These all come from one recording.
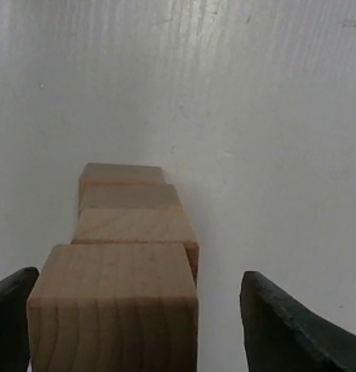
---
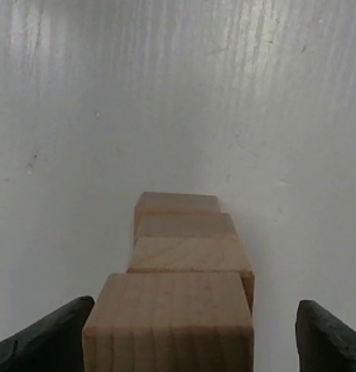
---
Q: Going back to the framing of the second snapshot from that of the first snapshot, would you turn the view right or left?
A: left
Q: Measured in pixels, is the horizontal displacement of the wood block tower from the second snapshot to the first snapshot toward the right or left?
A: left
